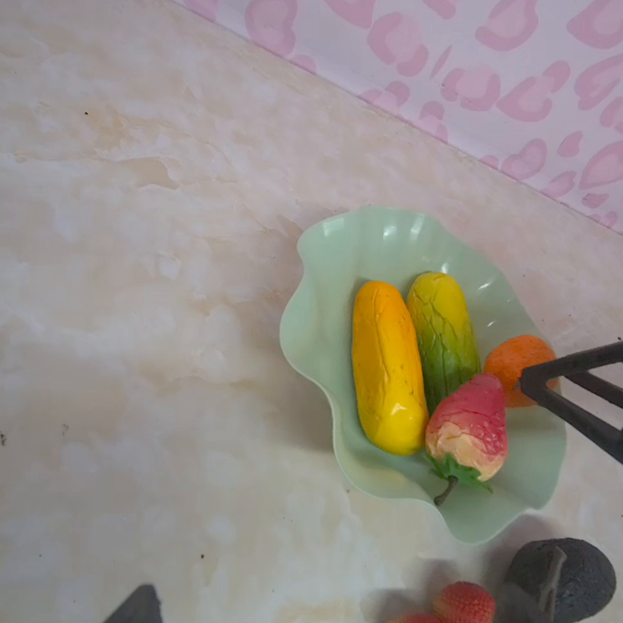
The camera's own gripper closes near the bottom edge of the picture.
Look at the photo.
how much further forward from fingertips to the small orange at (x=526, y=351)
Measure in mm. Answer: 217 millimetres
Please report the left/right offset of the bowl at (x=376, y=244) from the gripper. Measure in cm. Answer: Right 4.2 centimetres
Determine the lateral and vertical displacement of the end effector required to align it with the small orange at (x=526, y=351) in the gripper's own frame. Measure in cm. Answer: Right 14.7 centimetres; down 4.5 centimetres
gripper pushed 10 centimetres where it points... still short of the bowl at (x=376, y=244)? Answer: Yes
